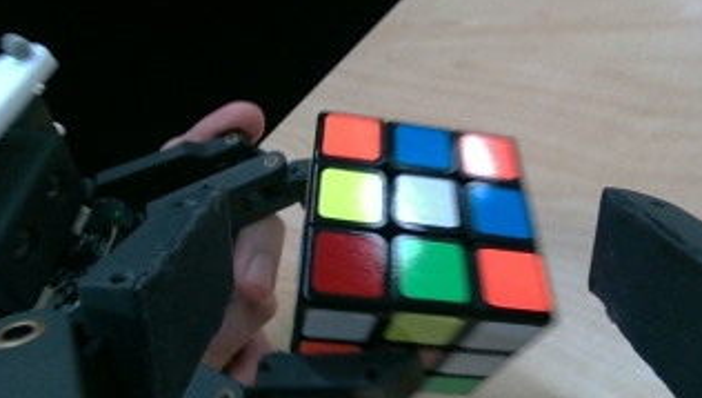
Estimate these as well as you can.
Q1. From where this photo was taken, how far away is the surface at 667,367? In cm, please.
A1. 7.8

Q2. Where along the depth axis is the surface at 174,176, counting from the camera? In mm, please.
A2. 177

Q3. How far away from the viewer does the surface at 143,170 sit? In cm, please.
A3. 17.3

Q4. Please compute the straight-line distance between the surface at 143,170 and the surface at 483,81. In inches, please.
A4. 9.9

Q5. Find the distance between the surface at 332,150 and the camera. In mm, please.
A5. 131

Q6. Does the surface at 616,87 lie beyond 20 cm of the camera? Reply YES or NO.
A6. YES.

